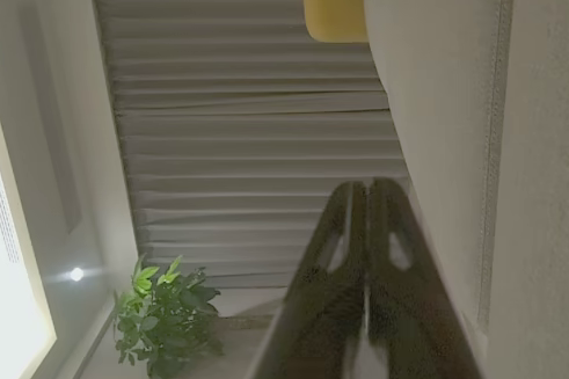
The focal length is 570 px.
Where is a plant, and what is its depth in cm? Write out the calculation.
Location: (168, 313)
Edge pixels: (117, 332), (213, 326)
Apparent span = sqrt((213 - 117)^2 + (332 - 326)^2) = 96 px
Actual span ≈ 57.6 cm
Distance from the camera = focal length * actual span / apparent span = 570 * 57.6 / 96 = 342.0 cm
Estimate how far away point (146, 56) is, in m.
3.756
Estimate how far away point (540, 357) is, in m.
0.328
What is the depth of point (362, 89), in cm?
388.4
